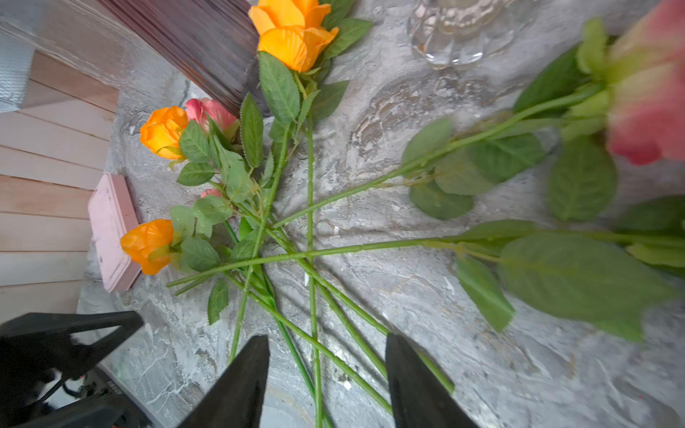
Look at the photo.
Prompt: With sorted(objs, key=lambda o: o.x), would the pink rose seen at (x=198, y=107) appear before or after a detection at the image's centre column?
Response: Before.

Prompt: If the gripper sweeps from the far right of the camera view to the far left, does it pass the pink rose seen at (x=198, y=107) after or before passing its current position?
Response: After.

